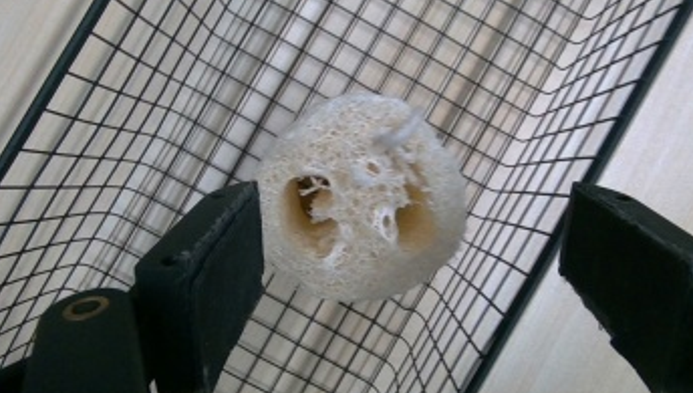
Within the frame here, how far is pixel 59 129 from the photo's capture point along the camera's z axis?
0.203 meters

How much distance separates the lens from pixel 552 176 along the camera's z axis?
198mm

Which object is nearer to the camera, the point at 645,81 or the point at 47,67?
the point at 645,81

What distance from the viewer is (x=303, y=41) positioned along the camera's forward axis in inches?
7.82

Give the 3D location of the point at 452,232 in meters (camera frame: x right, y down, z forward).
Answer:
(0.029, 0.010, 0.120)

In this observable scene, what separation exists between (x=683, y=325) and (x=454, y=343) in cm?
14.6

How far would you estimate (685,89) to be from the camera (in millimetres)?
194

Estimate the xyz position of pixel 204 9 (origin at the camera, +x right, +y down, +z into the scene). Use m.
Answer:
(-0.064, -0.085, 0.199)

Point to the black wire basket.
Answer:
(552, 39)

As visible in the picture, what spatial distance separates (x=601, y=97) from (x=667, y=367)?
0.163 m

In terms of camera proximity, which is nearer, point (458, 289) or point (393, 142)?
point (393, 142)

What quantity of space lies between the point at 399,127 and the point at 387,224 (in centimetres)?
2.9

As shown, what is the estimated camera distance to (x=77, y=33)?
0.417 feet

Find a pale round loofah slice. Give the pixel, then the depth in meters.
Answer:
(361, 198), 0.121 meters

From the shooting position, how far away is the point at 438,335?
0.202 meters

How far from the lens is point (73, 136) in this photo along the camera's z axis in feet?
0.666

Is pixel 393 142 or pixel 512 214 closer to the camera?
pixel 393 142

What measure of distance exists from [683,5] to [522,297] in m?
0.096

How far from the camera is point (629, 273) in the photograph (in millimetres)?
75
